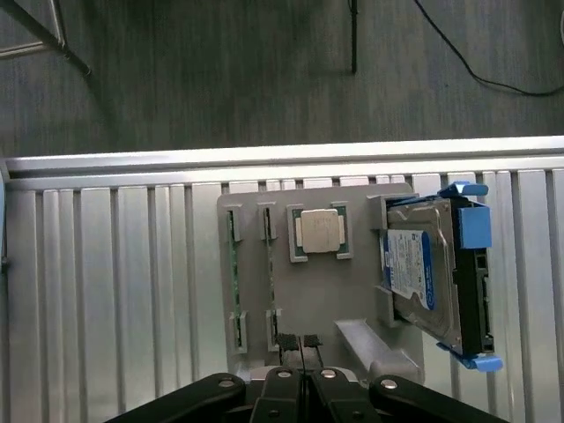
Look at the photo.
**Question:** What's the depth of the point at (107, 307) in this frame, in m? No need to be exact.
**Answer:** 0.36 metres

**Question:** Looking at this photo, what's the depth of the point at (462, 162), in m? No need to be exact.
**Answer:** 0.38 metres

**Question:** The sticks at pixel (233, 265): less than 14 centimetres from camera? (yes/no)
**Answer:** No

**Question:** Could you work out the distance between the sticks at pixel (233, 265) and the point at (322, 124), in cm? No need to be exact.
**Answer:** 98 centimetres

